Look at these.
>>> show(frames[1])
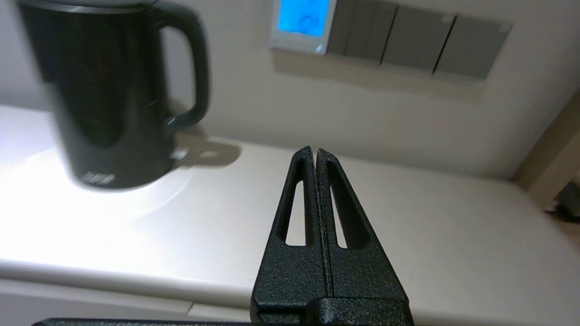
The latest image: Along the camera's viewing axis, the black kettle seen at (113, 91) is 0.321 m out.
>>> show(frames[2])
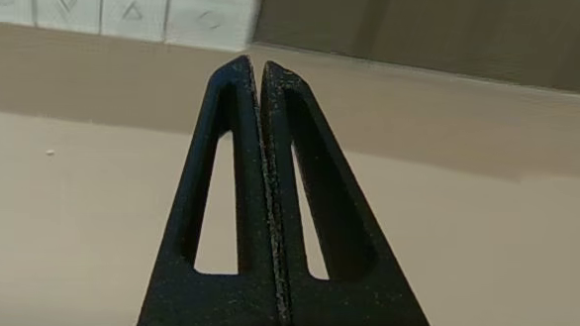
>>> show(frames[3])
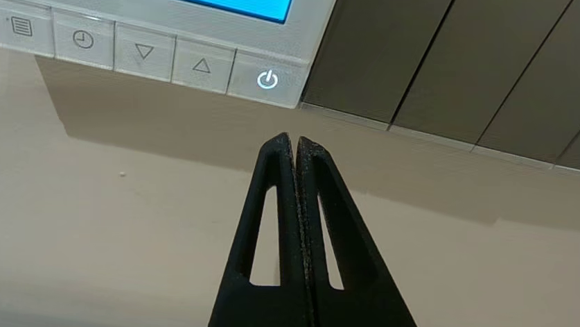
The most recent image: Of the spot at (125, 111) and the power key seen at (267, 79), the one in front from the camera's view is the power key seen at (267, 79).
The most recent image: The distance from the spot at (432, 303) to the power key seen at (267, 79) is 0.172 m.
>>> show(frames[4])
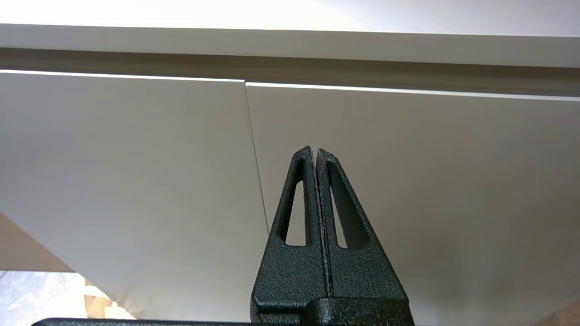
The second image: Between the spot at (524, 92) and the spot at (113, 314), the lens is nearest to the spot at (524, 92).
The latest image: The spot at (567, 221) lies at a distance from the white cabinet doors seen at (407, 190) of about 0.194 m.
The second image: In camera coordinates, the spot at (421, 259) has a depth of 0.254 m.
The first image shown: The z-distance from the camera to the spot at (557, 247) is 0.427 m.
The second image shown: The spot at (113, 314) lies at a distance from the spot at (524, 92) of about 0.178 m.
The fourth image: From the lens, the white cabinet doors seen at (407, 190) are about 0.349 m away.
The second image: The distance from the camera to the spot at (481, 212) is 0.238 m.
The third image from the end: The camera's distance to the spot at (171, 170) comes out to 0.212 m.
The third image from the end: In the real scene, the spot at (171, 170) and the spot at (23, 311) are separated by 0.105 m, point to point.
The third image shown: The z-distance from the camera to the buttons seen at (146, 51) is 0.118 m.
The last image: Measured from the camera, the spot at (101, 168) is 0.402 m away.
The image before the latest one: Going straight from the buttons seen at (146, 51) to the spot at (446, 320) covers 0.219 m.
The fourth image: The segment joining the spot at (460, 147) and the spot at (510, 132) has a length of 0.043 m.
